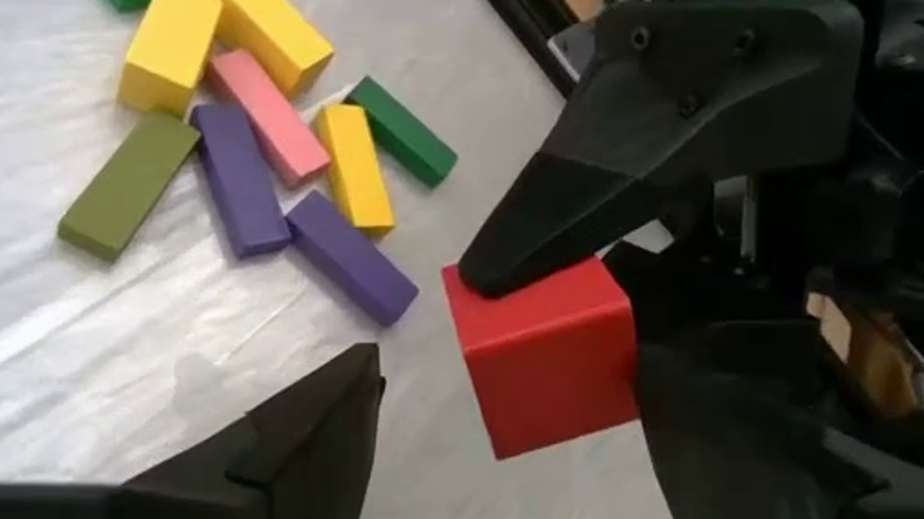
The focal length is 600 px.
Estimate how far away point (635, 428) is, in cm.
38.3
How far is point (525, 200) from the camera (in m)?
0.126
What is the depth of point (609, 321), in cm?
10.5
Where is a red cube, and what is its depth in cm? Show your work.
Position in the image: (547, 356)
Edge pixels: (467, 365), (633, 320)
Apparent span = √((633 − 467)² + (365 − 320)²) = 172 px
Real span ≈ 3.1 cm
Depth = focal length × real span ÷ apparent span = 600 × 3.1 ÷ 172 = 10.8 cm
